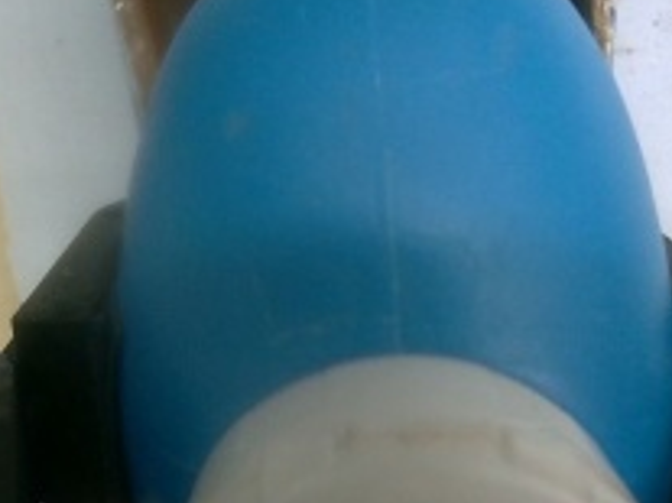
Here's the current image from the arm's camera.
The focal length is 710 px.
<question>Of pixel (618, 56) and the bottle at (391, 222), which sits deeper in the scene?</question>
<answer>pixel (618, 56)</answer>
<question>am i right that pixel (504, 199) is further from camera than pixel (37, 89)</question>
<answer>no</answer>
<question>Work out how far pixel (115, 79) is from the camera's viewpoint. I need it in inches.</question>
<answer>12.2 in</answer>
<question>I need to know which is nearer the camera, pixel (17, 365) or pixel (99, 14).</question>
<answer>pixel (17, 365)</answer>
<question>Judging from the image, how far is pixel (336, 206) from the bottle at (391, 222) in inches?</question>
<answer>0.2 in</answer>
